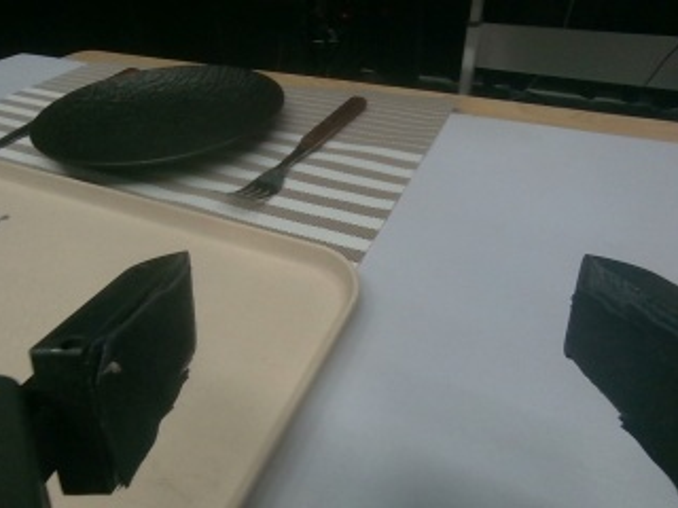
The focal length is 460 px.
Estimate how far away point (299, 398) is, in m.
0.185
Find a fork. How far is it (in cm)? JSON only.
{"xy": [263, 187], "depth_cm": 32.7}
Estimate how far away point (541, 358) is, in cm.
20.8
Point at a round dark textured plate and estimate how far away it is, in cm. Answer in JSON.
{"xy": [149, 117], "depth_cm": 41.3}
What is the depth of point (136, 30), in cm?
148.8
